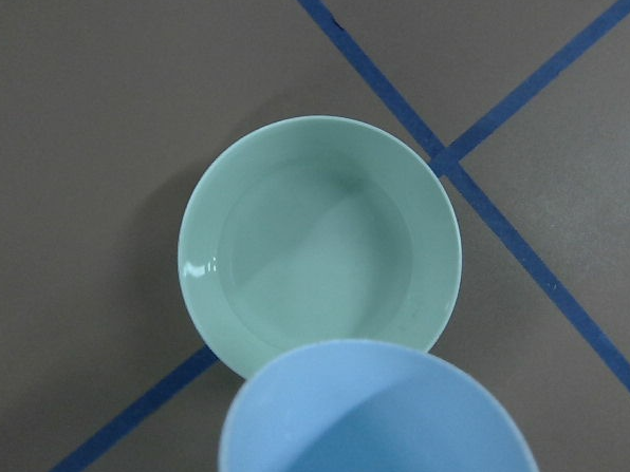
1. Guess how far the point at (x=539, y=394) is from the lens.
25 cm
2. Can you estimate how far the point at (x=315, y=415) is from the point at (x=177, y=133)?
16 cm
3. What is the true 3D distance from the point at (x=23, y=79) to the point at (x=6, y=23)?
3 cm
4. Along the viewing direction, how far away is the point at (x=613, y=20)?
27 cm
